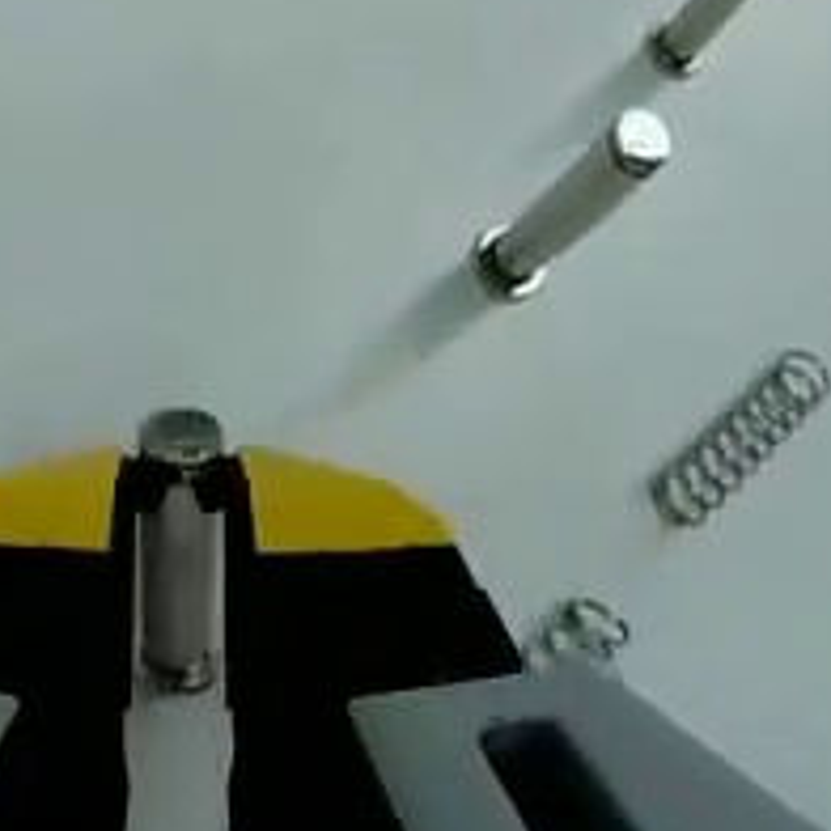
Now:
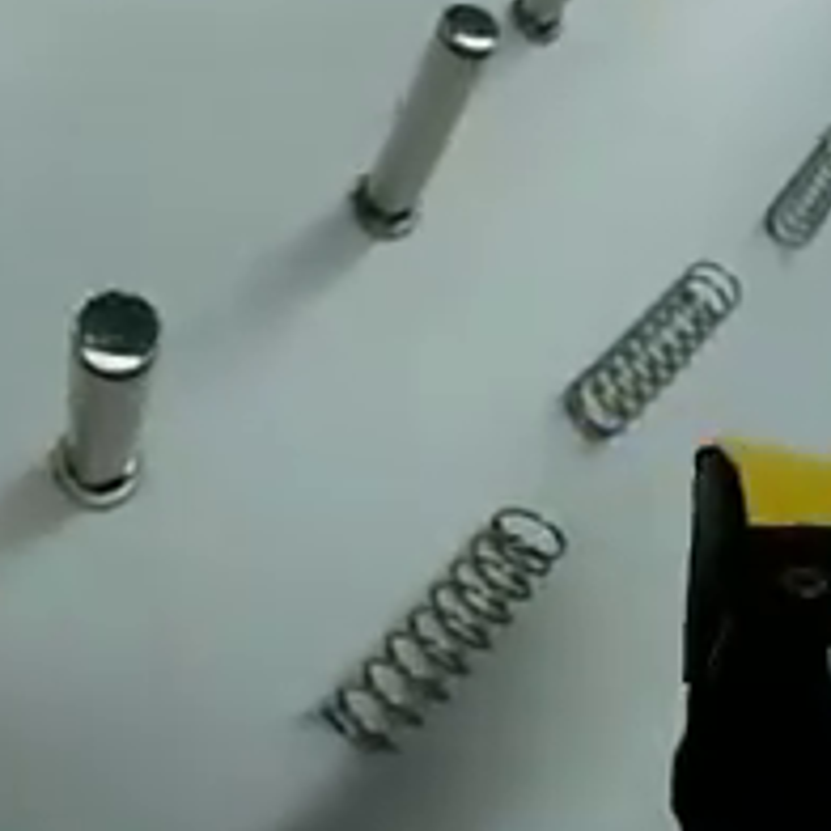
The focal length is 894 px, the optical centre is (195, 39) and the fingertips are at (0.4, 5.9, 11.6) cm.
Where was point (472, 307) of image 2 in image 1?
[575, 379]
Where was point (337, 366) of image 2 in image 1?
[442, 439]
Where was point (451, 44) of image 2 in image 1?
[618, 155]
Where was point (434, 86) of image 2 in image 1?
[591, 187]
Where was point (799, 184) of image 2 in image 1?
out of view
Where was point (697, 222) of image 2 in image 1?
[796, 295]
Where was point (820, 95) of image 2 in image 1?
out of view
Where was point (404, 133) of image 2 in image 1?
[550, 216]
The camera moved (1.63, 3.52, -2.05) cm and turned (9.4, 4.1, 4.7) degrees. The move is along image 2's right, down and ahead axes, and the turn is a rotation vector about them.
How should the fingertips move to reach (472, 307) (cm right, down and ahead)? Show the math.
Match in image 1: (575, 379)
Lens distortion: too large to triangulate
Estimated depth ~ 18.0 cm
Right of the camera ~ 6.0 cm
Down from the camera ~ 5.8 cm
Offset = (right, down, depth) - fingertips = (6.0, 5.8, 18.0) - (0.4, 5.9, 11.6) = (5.6, -0.1, 6.4) cm
Between the fingers? no
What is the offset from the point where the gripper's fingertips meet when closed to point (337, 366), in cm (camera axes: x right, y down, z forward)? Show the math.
Match in image 1: (442, 439)
Lens distortion: too large to triangulate
Estimated depth ~ 16.8 cm
Right of the camera ~ 2.8 cm
Down from the camera ~ 6.5 cm
Offset = (right, down, depth) - fingertips = (2.8, 6.5, 16.8) - (0.4, 5.9, 11.6) = (2.4, 0.6, 5.2) cm
Between the fingers? no
